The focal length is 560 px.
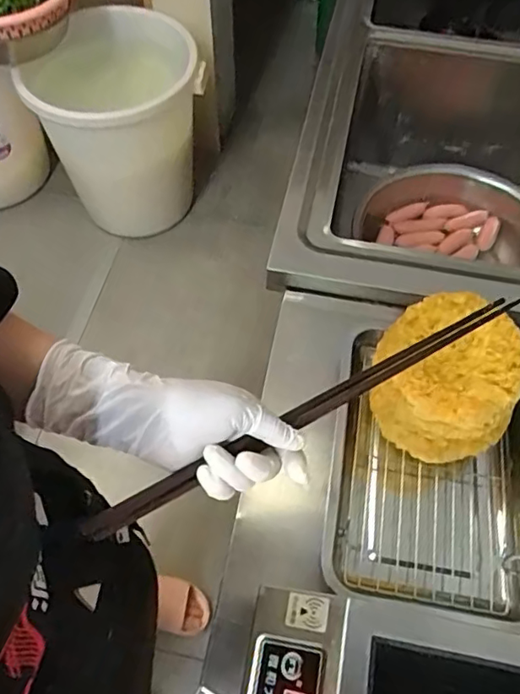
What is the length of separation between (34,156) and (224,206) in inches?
22.77

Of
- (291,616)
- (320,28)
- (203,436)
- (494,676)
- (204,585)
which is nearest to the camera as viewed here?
(203,436)

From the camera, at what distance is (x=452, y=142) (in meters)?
1.152

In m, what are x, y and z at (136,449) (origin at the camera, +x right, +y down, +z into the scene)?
(-0.084, 0.069, 0.375)

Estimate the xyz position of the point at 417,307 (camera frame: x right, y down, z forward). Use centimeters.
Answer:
(15.8, -4.0, 56.1)

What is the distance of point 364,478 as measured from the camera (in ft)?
2.046

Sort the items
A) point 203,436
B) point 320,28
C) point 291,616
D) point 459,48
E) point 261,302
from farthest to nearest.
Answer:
point 320,28 → point 261,302 → point 459,48 → point 291,616 → point 203,436

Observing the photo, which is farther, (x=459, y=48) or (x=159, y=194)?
(x=159, y=194)

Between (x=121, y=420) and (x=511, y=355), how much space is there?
365mm

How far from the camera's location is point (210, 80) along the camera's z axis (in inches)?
63.03

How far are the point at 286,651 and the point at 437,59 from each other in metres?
1.016

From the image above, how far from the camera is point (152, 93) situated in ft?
5.424

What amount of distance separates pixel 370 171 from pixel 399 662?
93.5 cm

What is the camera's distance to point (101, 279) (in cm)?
182.2

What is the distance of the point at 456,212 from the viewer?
1092 mm

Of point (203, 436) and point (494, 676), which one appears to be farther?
point (494, 676)

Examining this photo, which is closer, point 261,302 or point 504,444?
point 504,444

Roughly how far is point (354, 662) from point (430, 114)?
3.651 feet

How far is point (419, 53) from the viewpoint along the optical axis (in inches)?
40.51

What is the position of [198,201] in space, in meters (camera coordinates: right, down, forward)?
(-0.188, -0.448, 1.705)

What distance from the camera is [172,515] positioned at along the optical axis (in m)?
1.270

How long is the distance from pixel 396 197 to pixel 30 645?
107.1 centimetres

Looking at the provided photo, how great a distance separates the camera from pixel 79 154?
4.787 feet
